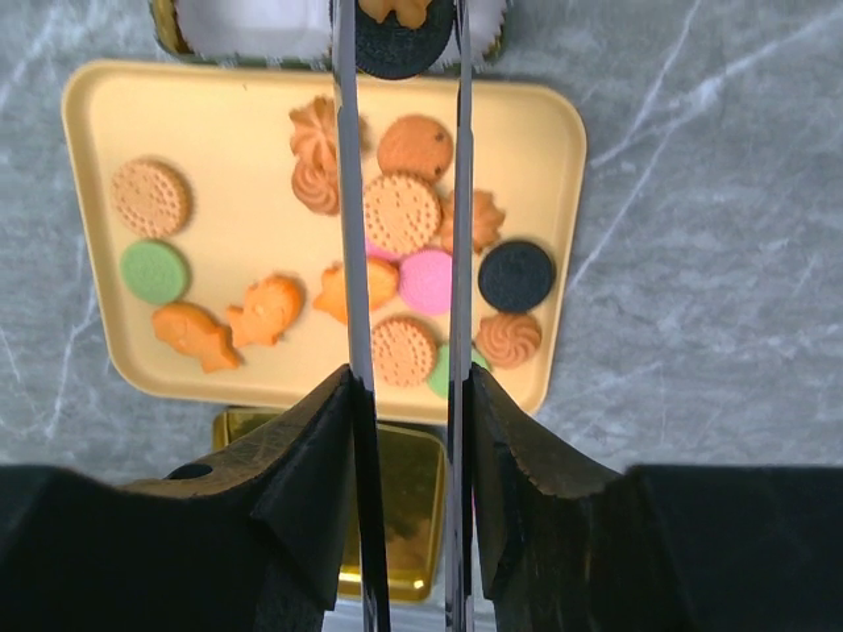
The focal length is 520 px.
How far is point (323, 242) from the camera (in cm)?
33.1
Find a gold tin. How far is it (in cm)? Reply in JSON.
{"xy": [411, 453], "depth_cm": 38.8}
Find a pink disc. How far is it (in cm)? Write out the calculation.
Position in the image: (426, 270)
Endpoints: (425, 250), (425, 314)
Span in pixels = 314 - 250 = 64 px
Real span: about 4.2 cm
Depth = focal length * real span / span in pixels = 520 * 4.2 / 64 = 34.1 cm
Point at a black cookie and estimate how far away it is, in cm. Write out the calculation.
Position in the image: (516, 275)
Endpoints: (489, 303), (542, 250)
Span in pixels = sqrt((542 - 489)^2 + (303 - 250)^2) = 75 px
Real span: about 4.6 cm
Depth = focal length * real span / span in pixels = 520 * 4.6 / 75 = 31.9 cm
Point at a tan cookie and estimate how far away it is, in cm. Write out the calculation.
Position in the image: (416, 145)
Endpoints: (411, 172), (424, 116)
Span in pixels = sqrt((424 - 411)^2 + (172 - 116)^2) = 57 px
Real span: about 3.2 cm
Depth = focal length * real span / span in pixels = 520 * 3.2 / 57 = 29.2 cm
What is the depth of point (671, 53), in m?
0.28
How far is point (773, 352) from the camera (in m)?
0.34
